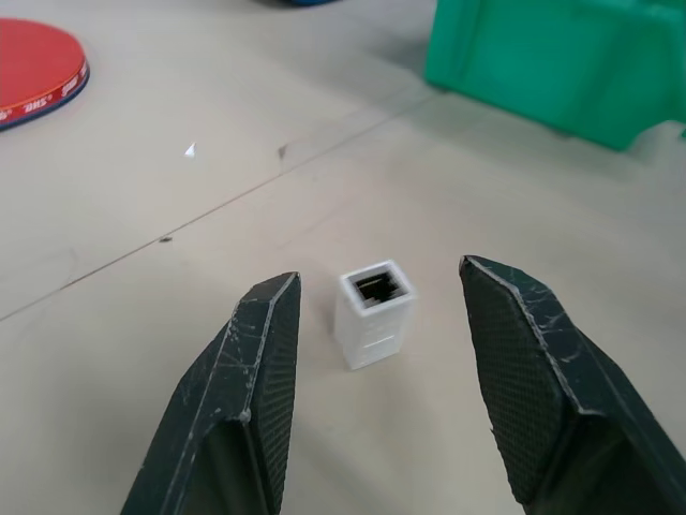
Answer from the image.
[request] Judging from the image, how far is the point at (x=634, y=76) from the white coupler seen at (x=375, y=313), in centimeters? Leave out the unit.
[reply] 21.4
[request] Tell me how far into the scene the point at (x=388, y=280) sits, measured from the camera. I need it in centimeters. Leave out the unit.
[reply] 14.1
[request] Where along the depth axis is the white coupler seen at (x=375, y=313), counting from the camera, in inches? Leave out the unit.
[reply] 5.0
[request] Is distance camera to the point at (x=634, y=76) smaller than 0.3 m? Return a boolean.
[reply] True
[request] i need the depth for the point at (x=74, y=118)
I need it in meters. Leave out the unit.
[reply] 0.263
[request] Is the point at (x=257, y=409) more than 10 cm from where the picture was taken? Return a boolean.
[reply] False
